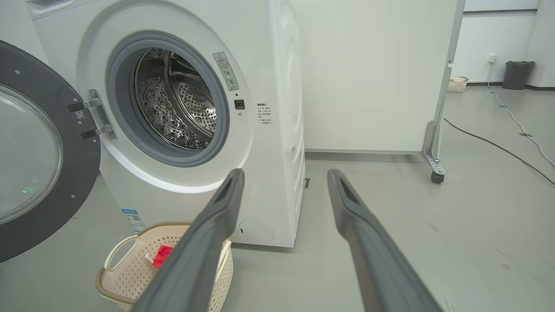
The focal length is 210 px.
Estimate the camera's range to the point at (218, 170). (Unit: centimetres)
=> about 57.5 centimetres
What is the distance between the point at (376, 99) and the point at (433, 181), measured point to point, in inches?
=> about 17.3 inches
